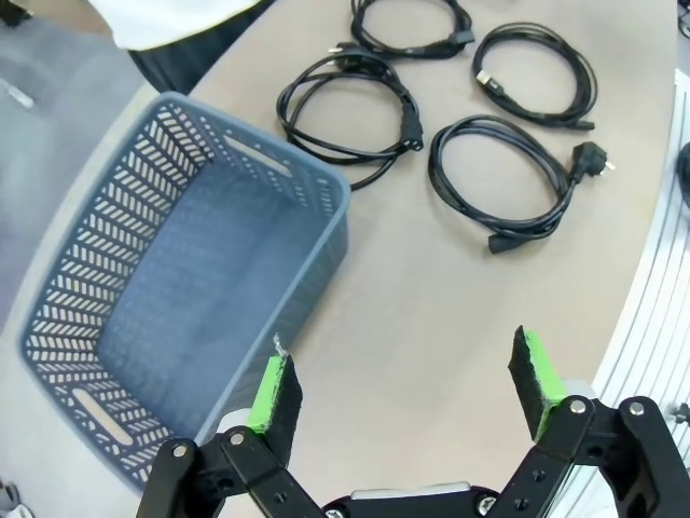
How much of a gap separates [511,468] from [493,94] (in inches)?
16.26

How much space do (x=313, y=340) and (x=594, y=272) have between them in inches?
12.33

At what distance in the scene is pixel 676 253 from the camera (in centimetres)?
49.0

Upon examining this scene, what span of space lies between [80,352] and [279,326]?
27.2 cm

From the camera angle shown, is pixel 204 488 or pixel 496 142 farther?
pixel 496 142

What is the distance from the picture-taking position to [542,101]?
41.9 centimetres

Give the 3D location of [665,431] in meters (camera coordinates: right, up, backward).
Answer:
(0.082, -0.043, -0.069)

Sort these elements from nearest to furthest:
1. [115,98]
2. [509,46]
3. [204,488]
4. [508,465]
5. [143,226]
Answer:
[204,488]
[508,465]
[143,226]
[509,46]
[115,98]

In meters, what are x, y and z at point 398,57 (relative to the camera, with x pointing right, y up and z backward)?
(0.065, 0.259, -0.439)

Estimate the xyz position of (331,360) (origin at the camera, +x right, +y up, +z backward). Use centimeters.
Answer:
(-1.4, -9.4, -37.5)

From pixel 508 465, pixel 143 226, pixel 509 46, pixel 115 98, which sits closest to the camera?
pixel 508 465

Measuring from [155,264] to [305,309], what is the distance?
7.68 inches

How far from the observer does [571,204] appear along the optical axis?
1.275 feet

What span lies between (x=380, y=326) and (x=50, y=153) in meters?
2.100

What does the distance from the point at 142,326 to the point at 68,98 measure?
82.70 inches

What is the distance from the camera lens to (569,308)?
365 mm

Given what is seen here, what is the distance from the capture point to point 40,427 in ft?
1.291

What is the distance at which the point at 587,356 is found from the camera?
35.2 centimetres

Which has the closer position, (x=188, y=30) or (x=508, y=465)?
(x=508, y=465)

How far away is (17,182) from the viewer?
1.564m

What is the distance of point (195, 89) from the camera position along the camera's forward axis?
1.530ft

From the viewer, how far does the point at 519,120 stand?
1.361ft
